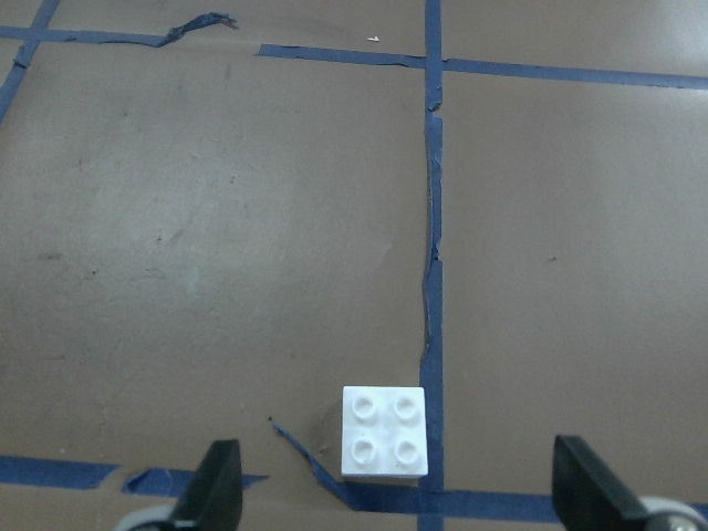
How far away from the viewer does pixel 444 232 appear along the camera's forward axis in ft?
0.838

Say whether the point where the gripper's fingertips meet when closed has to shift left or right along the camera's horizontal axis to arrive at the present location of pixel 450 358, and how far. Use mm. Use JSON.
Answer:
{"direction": "right", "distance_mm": 30}

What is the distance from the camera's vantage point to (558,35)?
12.58 inches

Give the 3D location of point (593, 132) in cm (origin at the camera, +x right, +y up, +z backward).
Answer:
(13.2, 7.4, -28.7)

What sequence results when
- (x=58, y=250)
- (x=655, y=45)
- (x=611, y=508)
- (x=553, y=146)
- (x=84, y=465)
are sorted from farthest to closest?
(x=655, y=45)
(x=553, y=146)
(x=58, y=250)
(x=84, y=465)
(x=611, y=508)

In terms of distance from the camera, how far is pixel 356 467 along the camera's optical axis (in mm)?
185

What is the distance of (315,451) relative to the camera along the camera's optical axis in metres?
0.208

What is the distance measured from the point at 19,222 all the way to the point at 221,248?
10.1cm

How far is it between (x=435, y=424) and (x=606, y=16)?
285 millimetres

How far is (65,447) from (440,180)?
0.685ft

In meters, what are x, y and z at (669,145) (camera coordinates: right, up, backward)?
(0.174, 0.067, -0.284)

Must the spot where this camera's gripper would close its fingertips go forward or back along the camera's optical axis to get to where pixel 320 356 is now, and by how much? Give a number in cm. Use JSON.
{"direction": "forward", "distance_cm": 6.6}

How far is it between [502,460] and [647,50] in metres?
0.267

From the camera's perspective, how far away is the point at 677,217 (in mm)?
264

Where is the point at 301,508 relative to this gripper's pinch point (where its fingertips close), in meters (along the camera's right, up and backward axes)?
(-0.033, -0.036, -0.038)

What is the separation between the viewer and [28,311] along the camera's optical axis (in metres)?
0.230

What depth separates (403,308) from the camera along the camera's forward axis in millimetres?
237

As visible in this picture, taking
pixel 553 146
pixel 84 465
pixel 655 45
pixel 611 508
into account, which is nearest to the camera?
pixel 611 508

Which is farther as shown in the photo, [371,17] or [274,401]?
[371,17]

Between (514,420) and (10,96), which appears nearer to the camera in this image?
(514,420)

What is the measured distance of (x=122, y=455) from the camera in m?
0.205

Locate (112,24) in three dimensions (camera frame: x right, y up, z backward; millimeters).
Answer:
(-149, 147, -312)

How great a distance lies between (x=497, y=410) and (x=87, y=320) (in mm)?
184

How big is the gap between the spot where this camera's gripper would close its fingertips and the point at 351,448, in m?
0.030

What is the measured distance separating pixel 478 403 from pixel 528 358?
1.23 inches

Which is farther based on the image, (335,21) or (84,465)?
(335,21)

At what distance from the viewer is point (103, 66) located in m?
0.297
